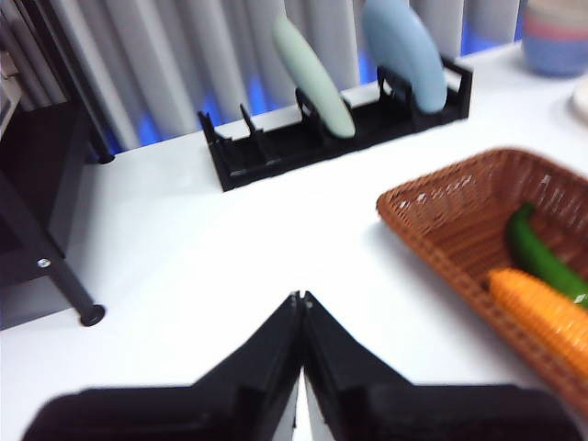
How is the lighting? Bright, with the tabletop washed out.
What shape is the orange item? The orange item is long and rounded, like a carrot or corn cob.
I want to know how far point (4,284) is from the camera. 381mm
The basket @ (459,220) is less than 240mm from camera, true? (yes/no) no
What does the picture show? A dark gripper reaches over a white table with a brown basket holding a green and an orange item, a black rack holding plates, and a dark metal-legged stand in front of a pale curtain.
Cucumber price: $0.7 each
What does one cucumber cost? $0.7
